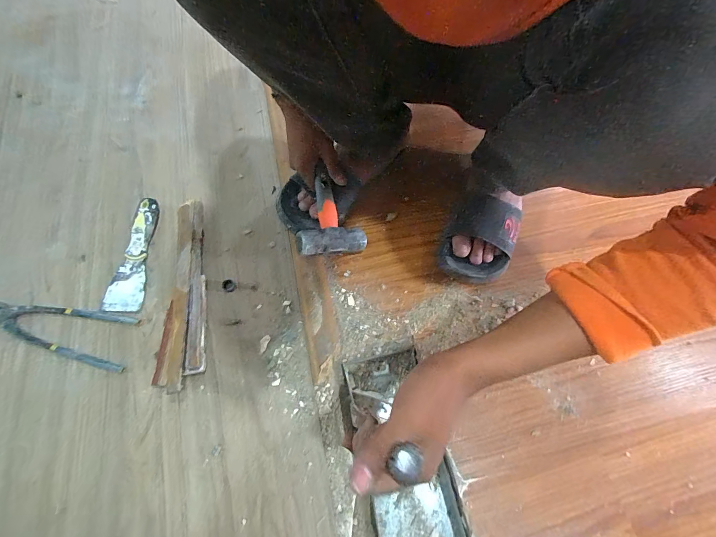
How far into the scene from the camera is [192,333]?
0.484m

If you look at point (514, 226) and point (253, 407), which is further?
point (514, 226)

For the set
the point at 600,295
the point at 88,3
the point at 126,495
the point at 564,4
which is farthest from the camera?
the point at 88,3

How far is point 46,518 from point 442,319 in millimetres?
561

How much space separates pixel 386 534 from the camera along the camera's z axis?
1.446 ft

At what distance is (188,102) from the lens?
683 mm

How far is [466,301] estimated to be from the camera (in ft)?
1.706

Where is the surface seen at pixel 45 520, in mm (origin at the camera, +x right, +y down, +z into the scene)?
(-375, 303, 411)

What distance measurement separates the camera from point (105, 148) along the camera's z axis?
2.074ft

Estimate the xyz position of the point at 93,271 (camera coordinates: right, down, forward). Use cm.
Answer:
(-41.6, 0.3, 53.2)

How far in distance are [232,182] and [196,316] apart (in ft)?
0.827

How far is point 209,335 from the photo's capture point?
49.5 centimetres

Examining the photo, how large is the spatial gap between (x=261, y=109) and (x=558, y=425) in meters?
0.746

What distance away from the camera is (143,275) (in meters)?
0.527

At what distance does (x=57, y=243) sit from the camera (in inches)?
21.52

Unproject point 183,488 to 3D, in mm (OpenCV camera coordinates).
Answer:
(-217, 274, 423)

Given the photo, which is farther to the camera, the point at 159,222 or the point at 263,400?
the point at 159,222

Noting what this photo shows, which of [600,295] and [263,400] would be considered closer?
[600,295]

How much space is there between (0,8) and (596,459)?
4.880 feet

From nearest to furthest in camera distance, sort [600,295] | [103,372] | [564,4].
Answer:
[564,4] < [600,295] < [103,372]

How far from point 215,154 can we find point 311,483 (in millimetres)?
571

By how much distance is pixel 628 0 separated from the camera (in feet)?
0.599

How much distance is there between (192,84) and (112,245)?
385 millimetres
